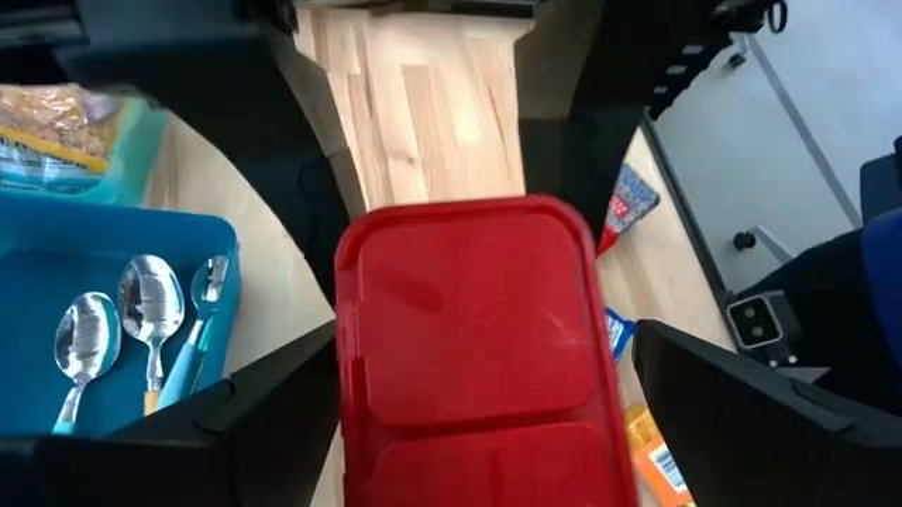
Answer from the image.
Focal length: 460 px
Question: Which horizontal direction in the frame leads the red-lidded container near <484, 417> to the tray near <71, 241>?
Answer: Left

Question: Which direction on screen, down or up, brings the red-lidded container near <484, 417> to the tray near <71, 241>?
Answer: Up

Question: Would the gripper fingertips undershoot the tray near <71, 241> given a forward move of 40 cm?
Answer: No

